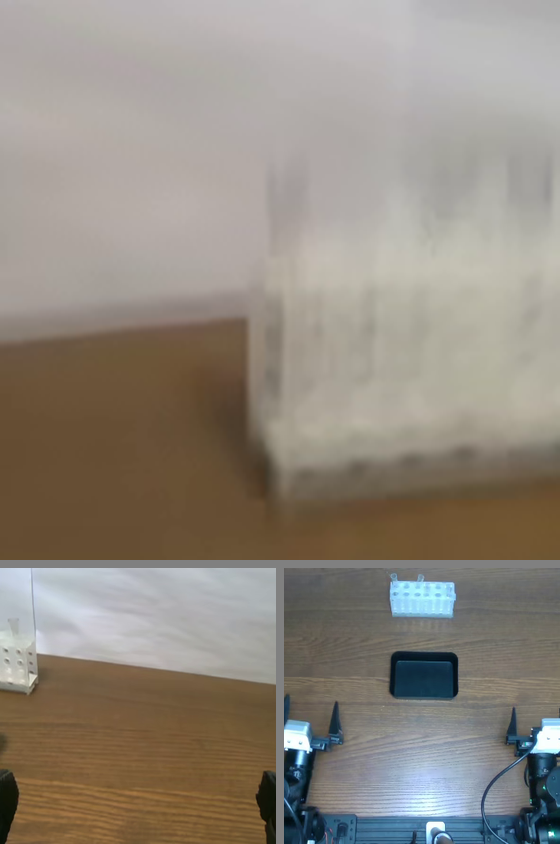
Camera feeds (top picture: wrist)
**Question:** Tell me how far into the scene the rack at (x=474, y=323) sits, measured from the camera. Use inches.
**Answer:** 19.9 inches

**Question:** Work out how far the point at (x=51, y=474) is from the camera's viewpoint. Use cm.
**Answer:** 52.7 centimeters

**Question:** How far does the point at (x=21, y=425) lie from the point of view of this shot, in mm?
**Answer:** 562 millimeters

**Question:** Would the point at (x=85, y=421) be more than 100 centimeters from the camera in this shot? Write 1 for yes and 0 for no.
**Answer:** 0

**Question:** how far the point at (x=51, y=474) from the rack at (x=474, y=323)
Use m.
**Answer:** 0.185 meters

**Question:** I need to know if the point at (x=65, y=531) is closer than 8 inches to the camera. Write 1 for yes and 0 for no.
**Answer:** 0

